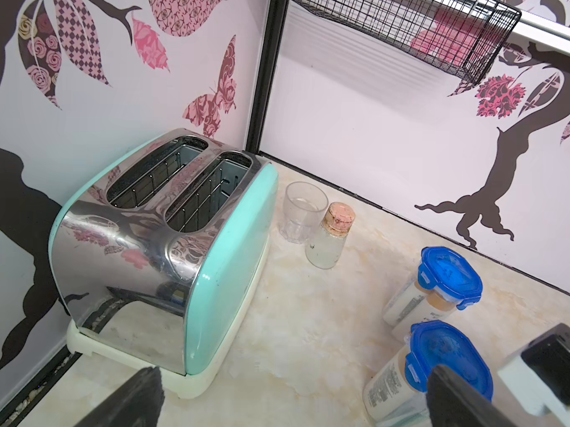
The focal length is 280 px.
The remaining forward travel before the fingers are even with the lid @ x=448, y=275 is 0.25 m.
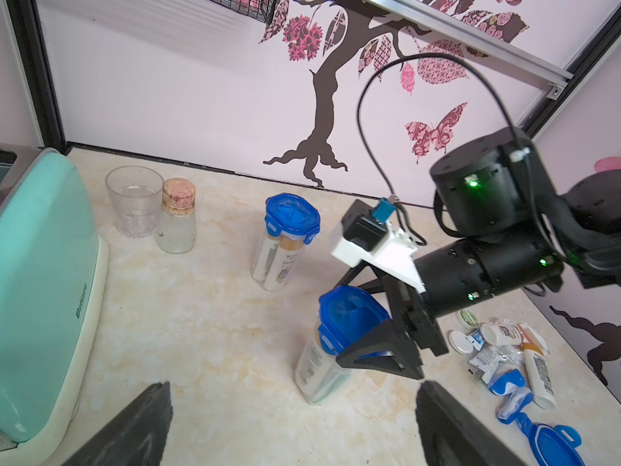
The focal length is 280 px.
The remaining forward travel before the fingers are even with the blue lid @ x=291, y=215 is 0.33 m.
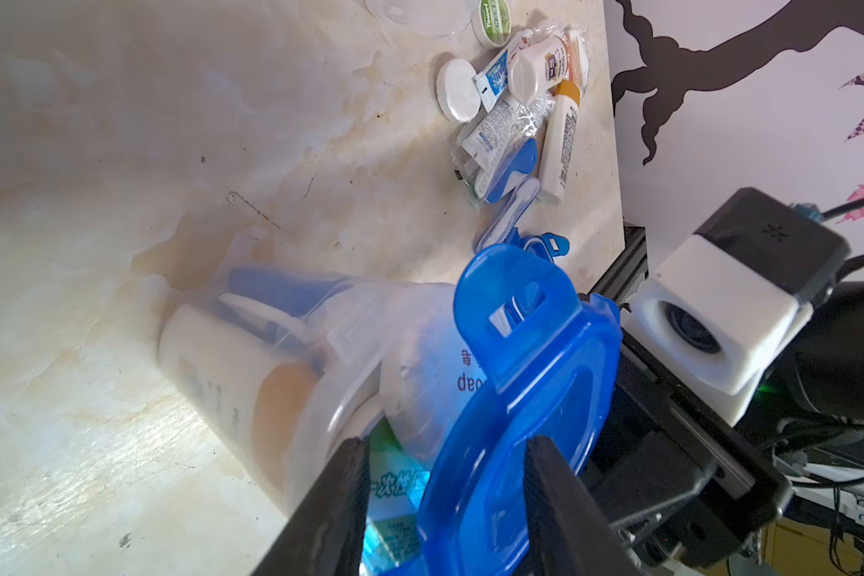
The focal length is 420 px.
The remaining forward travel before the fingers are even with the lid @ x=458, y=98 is 0.26 m.
